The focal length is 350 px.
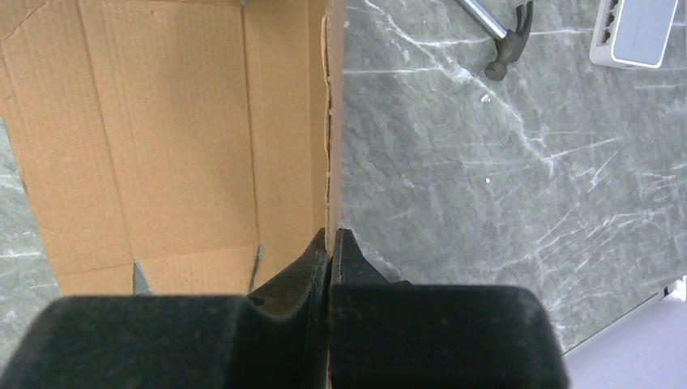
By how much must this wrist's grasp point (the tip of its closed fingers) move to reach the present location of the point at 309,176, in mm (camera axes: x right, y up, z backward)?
(-24, 31, -111)

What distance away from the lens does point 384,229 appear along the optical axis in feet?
1.034

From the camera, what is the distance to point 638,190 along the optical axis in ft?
1.331

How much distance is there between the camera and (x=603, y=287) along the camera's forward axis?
428 mm

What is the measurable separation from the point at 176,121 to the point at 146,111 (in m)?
0.019

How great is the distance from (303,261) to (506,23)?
11.87 inches

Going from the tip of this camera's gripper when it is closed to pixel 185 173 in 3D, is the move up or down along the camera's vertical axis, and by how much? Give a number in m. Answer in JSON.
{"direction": "up", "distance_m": 0.033}

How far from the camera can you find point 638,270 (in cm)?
44.2

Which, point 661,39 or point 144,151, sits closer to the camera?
point 144,151

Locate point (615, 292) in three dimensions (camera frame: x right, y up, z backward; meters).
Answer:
(0.334, -0.126, -0.438)

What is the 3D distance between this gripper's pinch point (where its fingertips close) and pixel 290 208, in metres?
0.124

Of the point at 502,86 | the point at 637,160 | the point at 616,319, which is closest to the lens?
the point at 502,86

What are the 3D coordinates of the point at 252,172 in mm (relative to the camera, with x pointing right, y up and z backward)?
(-71, 15, -256)

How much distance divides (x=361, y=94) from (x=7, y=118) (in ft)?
0.752

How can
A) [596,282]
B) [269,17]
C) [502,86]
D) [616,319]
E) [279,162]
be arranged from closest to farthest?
[269,17] < [279,162] < [502,86] < [596,282] < [616,319]

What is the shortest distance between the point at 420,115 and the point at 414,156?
3.5 centimetres

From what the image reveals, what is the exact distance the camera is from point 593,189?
0.383 meters

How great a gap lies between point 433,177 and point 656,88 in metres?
0.281

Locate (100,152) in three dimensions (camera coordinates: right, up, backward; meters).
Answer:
(-0.164, 0.026, -0.230)

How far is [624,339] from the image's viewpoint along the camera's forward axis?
47.9cm

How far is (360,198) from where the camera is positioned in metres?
0.301

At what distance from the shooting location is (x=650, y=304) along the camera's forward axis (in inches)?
18.58

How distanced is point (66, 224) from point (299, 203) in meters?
0.158

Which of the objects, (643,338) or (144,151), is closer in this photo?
(144,151)

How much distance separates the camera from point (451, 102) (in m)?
0.305

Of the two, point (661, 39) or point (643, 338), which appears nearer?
point (661, 39)

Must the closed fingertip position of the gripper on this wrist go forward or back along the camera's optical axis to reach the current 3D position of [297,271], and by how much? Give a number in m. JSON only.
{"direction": "back", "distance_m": 0.055}
